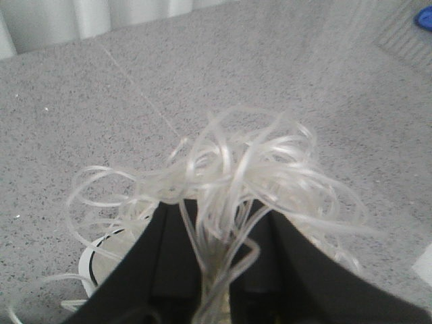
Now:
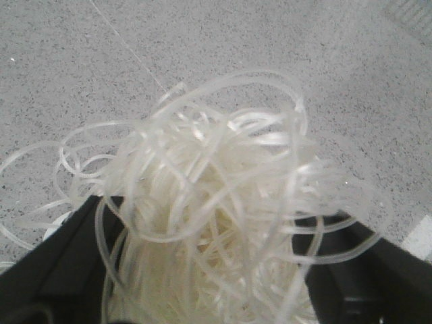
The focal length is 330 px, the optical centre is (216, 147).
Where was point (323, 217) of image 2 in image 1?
on the gripper
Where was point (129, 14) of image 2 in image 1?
[143, 65]
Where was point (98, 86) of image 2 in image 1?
[119, 129]
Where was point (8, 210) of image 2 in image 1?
[48, 238]
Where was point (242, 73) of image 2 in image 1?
[241, 113]
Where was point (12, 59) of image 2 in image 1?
[46, 109]
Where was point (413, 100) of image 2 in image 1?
[394, 132]
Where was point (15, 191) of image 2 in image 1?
[53, 221]
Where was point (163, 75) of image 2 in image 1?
[173, 117]
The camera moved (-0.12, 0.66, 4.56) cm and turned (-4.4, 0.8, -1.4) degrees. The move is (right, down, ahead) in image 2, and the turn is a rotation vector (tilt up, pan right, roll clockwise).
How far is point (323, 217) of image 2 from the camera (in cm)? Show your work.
Same point in image 1: it moves with the camera, so can't triangulate
Estimated depth ≈ 10.0 cm
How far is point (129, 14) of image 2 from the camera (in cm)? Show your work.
Same point in image 1: (143, 65)
Lens distortion: small
Corrected for the turn = (143, 65) rotated by (4.4, -0.8, 1.4) degrees = (139, 35)
Parallax in y = 35 − 14 = 21 px
Pixels from centre = 35 − 147 = -112 px
Depth = (focal length × move down − pixels from centre × move ahead) ÷ parallax = (330 × 0.66 − (-112) × 4.56) ÷ 21 = (217.8 − (-510.72)) ÷ 21 = 728.52 ÷ 21 = 34.7 cm
